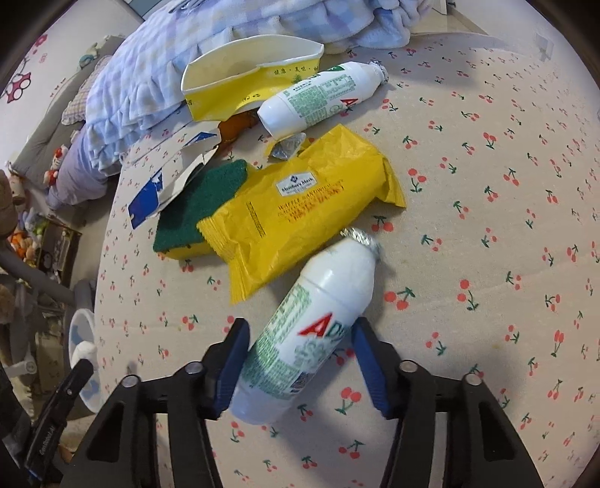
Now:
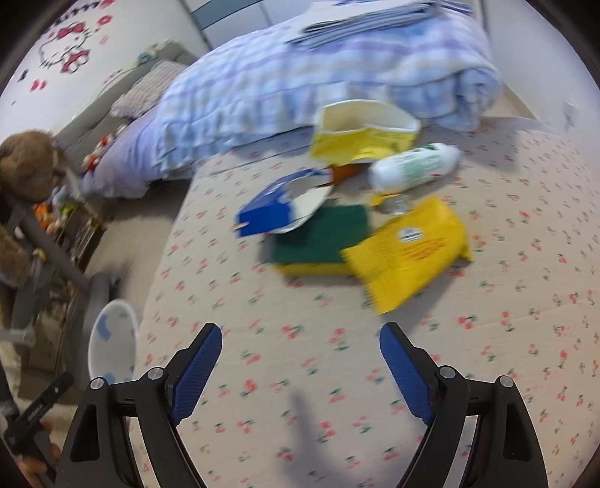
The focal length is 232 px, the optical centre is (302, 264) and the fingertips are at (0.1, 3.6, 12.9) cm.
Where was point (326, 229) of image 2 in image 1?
[200, 201]
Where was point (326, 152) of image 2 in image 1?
[209, 109]
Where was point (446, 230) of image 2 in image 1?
[352, 169]
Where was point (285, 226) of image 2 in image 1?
[154, 210]
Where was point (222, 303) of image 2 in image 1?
[139, 297]
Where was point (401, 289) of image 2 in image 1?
[263, 265]
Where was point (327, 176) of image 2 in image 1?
[216, 136]
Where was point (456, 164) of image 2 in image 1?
[381, 83]
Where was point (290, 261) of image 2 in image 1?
[168, 247]
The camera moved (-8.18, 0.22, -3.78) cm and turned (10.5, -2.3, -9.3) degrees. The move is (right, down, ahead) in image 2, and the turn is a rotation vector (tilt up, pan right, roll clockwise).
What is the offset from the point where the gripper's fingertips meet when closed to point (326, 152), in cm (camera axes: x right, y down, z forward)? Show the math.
Match in image 1: (209, 109)
Lens distortion: too large to triangulate
Depth by eye ≈ 22.0 cm
Right of the camera ≈ 2.5 cm
Down from the camera ≈ -11.6 cm
From the fingertips = (right, down, depth) - fingertips = (2.5, -11.6, 22.0) - (0.1, 3.6, 12.9) = (2.4, -15.2, 9.1) cm
Between the fingers? no
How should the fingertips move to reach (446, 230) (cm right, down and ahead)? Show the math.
Match in image 1: (352, 169)
Lens distortion: too large to triangulate
Depth by eye ≈ 16.8 cm
Right of the camera ≈ 12.2 cm
Down from the camera ≈ -2.9 cm
From the fingertips = (right, down, depth) - fingertips = (12.2, -2.9, 16.8) - (0.1, 3.6, 12.9) = (12.1, -6.5, 3.9) cm
Between the fingers? no
